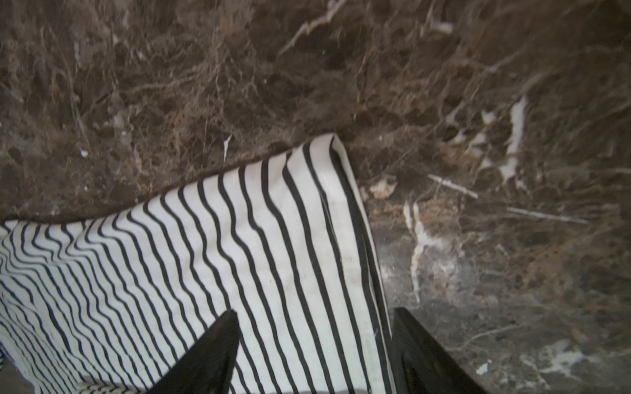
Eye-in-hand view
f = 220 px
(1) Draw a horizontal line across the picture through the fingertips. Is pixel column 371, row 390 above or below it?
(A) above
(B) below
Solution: (B)
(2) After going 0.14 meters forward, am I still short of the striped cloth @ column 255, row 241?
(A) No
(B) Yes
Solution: (A)
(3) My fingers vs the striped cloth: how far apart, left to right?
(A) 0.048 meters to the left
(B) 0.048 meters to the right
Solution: (A)
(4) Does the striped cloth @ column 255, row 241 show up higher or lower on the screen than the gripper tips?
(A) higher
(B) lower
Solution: (A)
